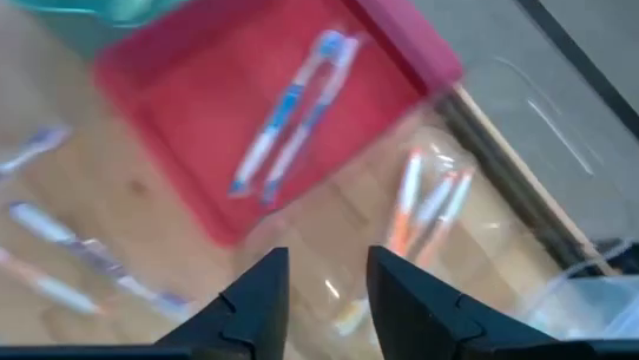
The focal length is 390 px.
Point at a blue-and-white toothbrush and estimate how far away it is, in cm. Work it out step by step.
Pixel: (329, 43)
Opposite edges: (231, 194), (337, 32)
Size in pixels = √((337 - 231)² + (194 - 32)²) = 194 px
True size ≈ 18.5 cm
Distance from the camera = focal length · true size / size in pixels = 390 · 18.5 / 194 = 37.2 cm
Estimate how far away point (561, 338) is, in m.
0.346
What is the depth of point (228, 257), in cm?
34.1
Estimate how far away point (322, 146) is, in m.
0.364
